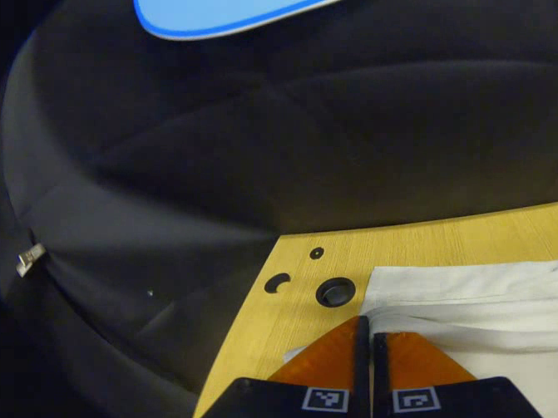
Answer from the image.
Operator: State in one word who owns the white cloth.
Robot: Unknown
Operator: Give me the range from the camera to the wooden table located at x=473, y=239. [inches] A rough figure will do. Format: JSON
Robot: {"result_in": 11}
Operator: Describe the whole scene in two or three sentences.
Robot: A gripper with orange and black fingers bearing square markers points at a light wooden surface with a folded white cloth on it. The surface also has some dark round and crescent-shaped spots. Black fabric fills the background, with part of a light blue shape at the top.
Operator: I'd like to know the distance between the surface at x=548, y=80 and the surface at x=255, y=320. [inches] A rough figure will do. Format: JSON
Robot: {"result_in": 18}
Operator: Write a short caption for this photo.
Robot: Gripper over a white cloth on a wooden surface
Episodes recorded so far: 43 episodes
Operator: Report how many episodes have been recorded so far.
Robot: 43 episodes
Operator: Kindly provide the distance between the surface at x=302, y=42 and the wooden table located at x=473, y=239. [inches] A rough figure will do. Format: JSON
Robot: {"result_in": 13}
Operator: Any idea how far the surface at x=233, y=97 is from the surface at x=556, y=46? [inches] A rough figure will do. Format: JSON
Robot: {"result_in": 12}
